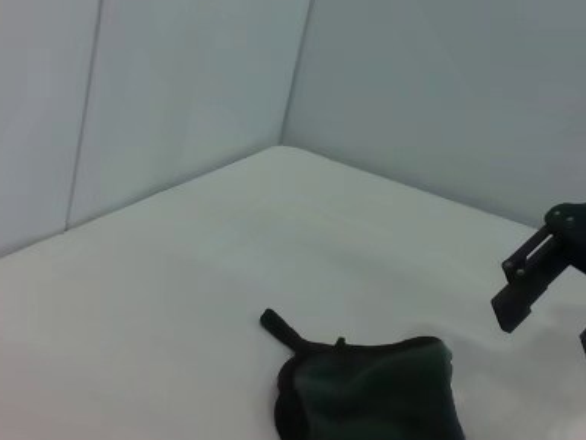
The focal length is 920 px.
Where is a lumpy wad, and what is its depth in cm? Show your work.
Location: (370, 396)
Edge pixels: (277, 380), (451, 385)
Size in pixels = sqrt((451 - 277)^2 + (385 - 380)^2) = 174 px
True size ≈ 10.2 cm
Depth = focal length * true size / size in pixels = 920 * 10.2 / 174 = 53.9 cm
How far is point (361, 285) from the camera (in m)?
0.72
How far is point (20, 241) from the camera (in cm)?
65.4
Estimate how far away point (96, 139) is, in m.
0.70
